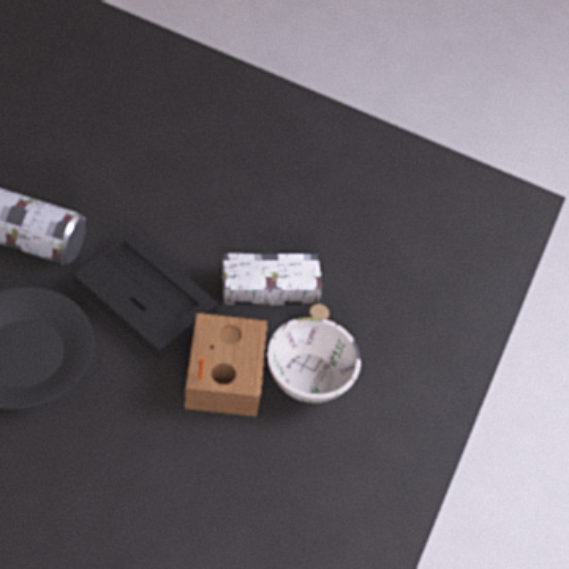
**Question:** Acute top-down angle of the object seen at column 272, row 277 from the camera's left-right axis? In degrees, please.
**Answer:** approx. 5°

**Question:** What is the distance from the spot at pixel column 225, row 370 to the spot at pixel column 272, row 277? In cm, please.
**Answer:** approx. 15 cm

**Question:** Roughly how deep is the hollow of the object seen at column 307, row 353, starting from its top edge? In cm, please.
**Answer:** approx. 4 cm

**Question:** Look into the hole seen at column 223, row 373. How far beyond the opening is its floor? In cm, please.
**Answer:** approx. 3 cm

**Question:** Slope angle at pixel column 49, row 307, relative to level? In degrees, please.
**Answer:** approx. 28°

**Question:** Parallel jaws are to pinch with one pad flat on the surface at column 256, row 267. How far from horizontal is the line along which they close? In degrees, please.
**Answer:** approx. 90°

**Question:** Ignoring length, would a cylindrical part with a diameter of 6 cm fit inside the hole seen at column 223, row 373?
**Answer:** no

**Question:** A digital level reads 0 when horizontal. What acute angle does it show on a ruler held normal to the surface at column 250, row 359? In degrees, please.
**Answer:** approx. 90°

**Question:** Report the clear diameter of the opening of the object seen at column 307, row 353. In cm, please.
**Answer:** approx. 10 cm

